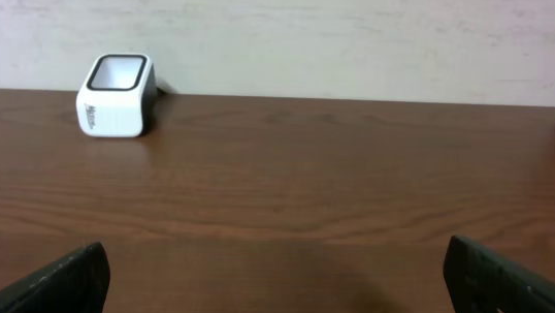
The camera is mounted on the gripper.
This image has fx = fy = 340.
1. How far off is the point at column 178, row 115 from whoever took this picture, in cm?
Roughly 53.0 centimetres.
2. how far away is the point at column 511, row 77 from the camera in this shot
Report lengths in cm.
Roughly 59.1 centimetres.
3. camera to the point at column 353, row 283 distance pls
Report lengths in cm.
Roughly 28.3 centimetres.
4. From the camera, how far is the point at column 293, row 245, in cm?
Roughly 31.6 centimetres.
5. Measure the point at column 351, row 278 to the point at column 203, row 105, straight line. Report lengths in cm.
Roughly 38.3 centimetres.
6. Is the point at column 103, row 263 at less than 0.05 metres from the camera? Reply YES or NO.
NO.
